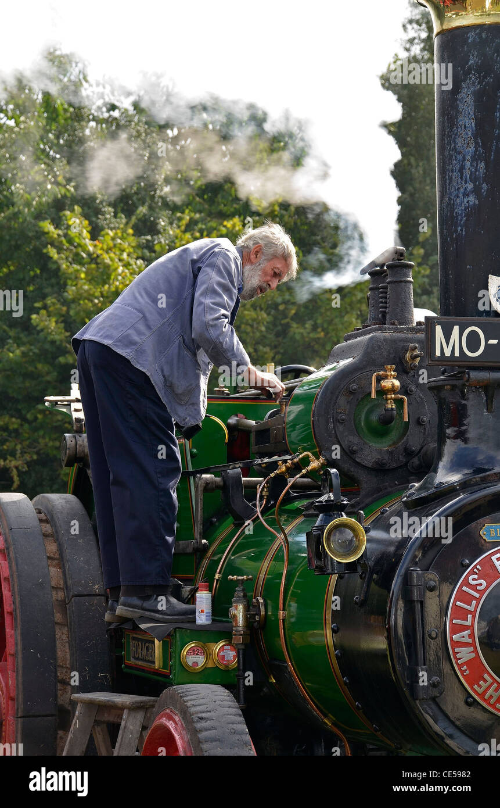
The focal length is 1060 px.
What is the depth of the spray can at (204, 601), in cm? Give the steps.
Edge pixels: (203, 582), (203, 625)
Real size ≈ 14.5 cm
Size in pixels = 625 - 582 = 43 px
Depth = focal length · real size / size in pixels = 1060 · 14.5 / 43 = 357.4 cm
